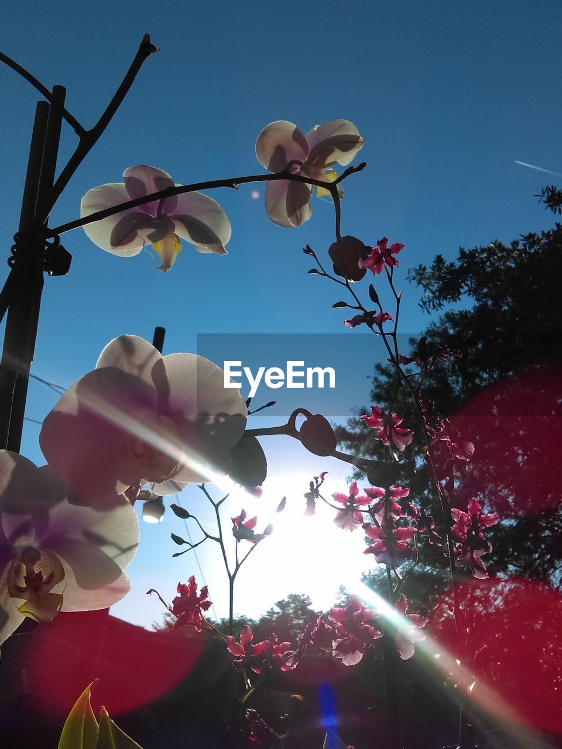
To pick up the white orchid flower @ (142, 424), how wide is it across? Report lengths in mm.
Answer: 93 mm wide.
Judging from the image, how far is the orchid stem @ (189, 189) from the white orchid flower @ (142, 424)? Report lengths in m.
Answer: Estimated: 0.142 m.
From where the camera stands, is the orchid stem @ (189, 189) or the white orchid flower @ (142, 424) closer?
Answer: That's the white orchid flower.
